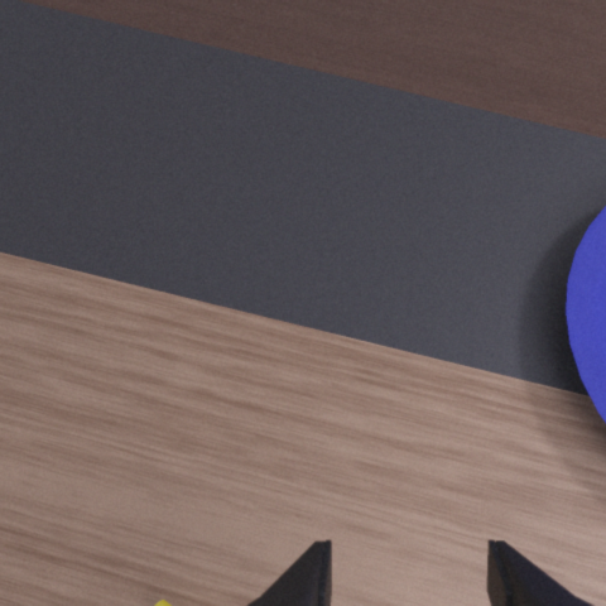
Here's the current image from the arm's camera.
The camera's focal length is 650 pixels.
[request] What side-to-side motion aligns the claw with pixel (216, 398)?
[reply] 8.3 cm left.
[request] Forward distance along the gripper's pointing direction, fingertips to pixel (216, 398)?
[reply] About 12.3 cm.
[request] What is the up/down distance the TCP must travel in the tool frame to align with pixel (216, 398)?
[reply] 1.0 cm up.
